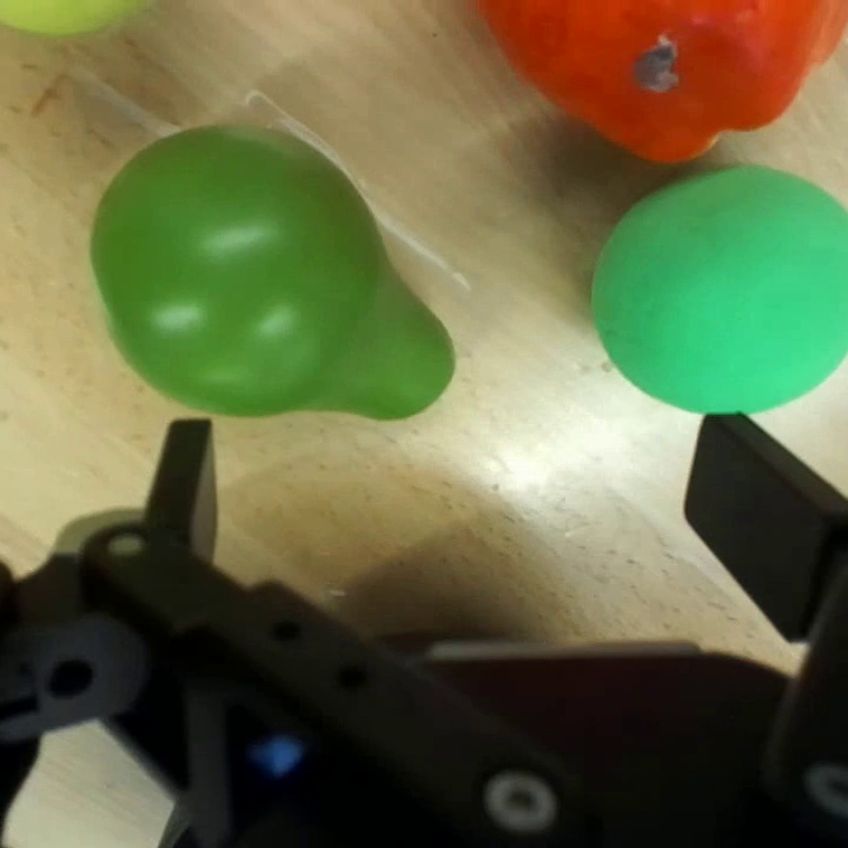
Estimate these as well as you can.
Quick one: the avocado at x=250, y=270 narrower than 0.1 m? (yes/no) yes
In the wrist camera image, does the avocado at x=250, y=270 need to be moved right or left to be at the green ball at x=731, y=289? right
